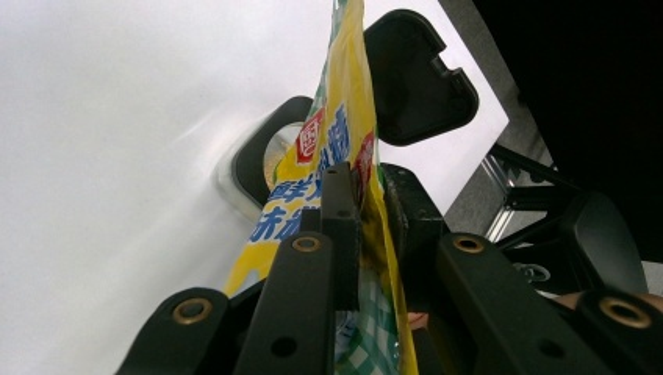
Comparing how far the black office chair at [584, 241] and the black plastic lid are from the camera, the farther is the black office chair.
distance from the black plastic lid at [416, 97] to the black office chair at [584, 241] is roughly 11.7 inches
